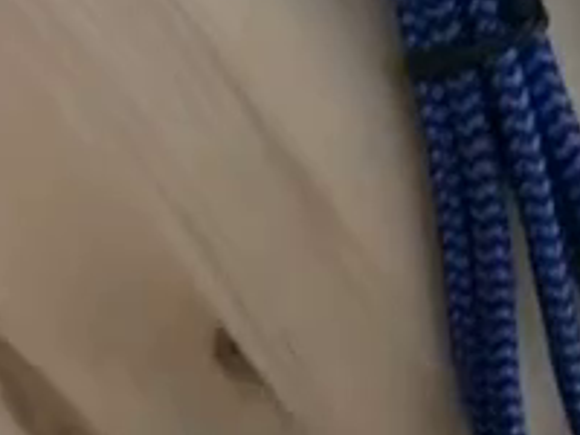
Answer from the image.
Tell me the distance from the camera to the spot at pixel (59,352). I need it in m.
0.098m
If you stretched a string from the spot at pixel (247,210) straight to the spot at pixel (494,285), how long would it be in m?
0.028m
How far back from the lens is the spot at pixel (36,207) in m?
0.095m
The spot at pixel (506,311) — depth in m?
0.103m
